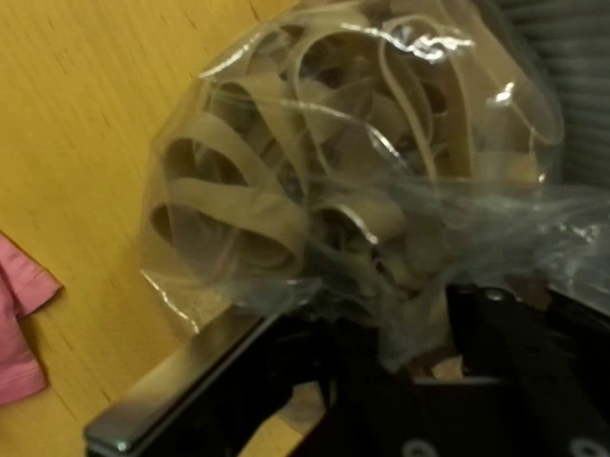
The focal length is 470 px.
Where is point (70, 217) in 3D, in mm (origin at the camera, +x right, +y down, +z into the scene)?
(-143, -7, 286)

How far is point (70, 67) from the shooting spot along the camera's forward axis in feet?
0.835

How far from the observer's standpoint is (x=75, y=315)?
311mm

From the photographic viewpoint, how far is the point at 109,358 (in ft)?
1.060

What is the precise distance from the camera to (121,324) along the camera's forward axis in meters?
0.313

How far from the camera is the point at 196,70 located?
254 mm

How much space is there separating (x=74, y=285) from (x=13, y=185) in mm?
71

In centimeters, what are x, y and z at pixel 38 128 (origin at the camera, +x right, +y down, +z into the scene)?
(-15.1, -5.7, 26.7)

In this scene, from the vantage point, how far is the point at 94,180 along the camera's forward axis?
0.277 m

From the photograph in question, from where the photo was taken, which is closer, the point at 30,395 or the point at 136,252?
the point at 136,252

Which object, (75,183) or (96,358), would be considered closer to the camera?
(75,183)

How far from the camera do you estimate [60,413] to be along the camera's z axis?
1.117 ft

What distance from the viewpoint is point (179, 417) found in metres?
0.089

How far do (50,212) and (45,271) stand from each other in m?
0.041

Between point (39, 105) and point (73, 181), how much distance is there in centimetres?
4.5

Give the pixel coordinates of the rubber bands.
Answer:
[255, 207]

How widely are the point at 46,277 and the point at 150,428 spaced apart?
251mm

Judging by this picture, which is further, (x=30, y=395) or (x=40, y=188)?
(x=30, y=395)
